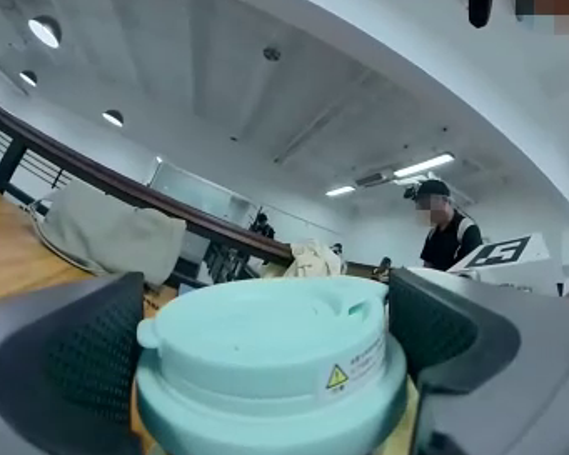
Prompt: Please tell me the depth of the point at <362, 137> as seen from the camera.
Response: around 421.0 cm

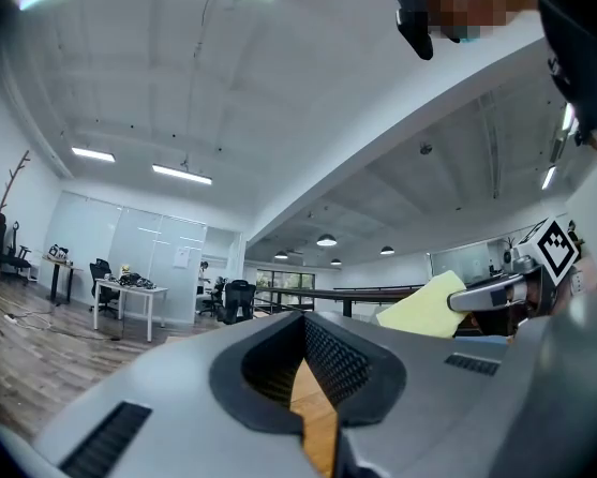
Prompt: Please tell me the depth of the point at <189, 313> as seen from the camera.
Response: around 306.3 cm

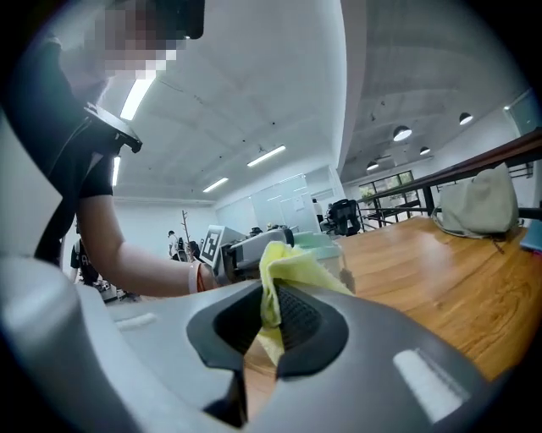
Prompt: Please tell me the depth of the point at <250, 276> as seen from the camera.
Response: around 16.2 cm

